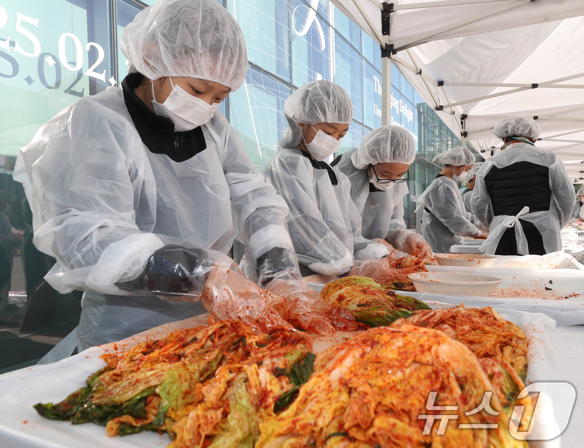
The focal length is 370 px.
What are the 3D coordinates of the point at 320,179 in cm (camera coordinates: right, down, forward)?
(20, -31, 261)

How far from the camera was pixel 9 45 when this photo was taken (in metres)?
2.32

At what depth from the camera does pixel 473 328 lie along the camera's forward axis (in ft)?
3.42

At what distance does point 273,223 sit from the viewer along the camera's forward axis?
185 centimetres

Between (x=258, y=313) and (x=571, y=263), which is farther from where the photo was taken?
(x=571, y=263)

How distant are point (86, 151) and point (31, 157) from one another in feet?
0.76

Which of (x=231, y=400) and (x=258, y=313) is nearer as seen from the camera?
(x=231, y=400)

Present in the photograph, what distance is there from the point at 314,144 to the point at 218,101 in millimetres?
997

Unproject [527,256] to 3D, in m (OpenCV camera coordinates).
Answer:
(1.75, 0.24, 2.74)

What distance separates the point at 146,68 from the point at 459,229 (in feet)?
15.2

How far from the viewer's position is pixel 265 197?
1922 mm

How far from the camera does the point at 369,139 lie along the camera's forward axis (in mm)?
3217

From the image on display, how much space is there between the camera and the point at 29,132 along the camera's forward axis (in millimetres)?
2500

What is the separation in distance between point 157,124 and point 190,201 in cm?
35

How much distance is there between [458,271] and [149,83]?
2046 mm

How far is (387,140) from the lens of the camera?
3088 mm

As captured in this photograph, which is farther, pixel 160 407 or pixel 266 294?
pixel 266 294

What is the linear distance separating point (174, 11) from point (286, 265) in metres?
1.15

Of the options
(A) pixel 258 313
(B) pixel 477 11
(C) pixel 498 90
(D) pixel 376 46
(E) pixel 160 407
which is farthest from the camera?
(D) pixel 376 46

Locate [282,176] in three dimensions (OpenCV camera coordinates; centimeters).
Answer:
(-6, -31, 244)

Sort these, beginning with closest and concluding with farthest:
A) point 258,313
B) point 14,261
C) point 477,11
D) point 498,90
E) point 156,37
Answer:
point 258,313 → point 156,37 → point 14,261 → point 477,11 → point 498,90

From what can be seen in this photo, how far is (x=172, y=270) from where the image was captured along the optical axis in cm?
116

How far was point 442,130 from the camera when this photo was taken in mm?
15484
